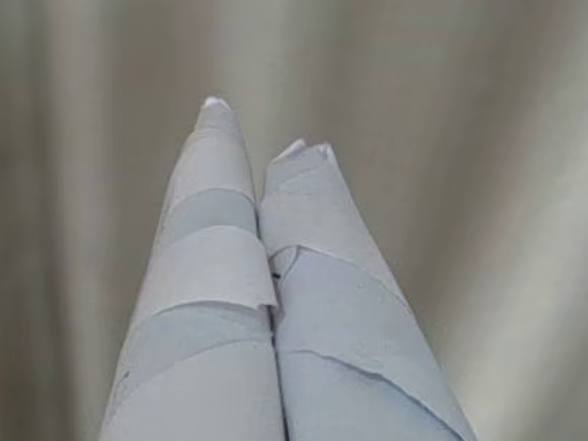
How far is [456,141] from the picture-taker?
484 millimetres

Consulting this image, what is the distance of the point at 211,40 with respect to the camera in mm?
469

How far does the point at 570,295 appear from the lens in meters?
0.530

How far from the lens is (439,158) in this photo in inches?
19.32

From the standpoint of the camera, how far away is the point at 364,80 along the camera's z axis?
0.471 meters

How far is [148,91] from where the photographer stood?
491mm
